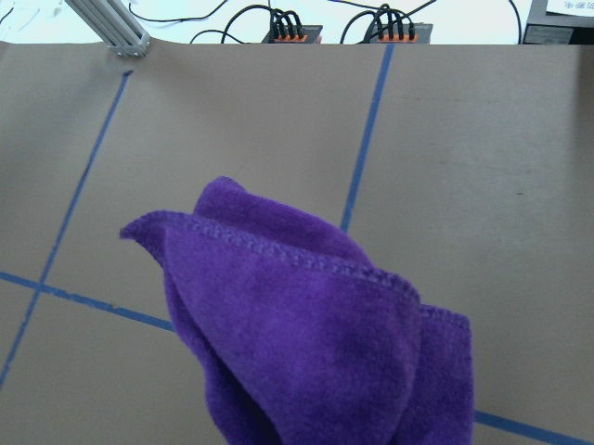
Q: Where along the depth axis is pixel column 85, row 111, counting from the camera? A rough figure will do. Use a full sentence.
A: From the viewpoint of this photo, pixel column 85, row 111 is 26 in away.
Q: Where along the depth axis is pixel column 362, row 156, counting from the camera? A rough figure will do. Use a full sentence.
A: From the viewpoint of this photo, pixel column 362, row 156 is 20 in away.
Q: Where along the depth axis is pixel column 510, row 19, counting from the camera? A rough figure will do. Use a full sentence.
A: From the viewpoint of this photo, pixel column 510, row 19 is 24 in away.
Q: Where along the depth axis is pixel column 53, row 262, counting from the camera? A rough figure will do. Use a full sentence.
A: From the viewpoint of this photo, pixel column 53, row 262 is 23 in away.
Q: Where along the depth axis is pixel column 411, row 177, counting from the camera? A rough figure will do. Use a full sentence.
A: From the viewpoint of this photo, pixel column 411, row 177 is 18 in away.
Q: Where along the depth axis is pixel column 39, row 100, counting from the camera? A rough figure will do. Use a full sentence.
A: From the viewpoint of this photo, pixel column 39, row 100 is 28 in away.
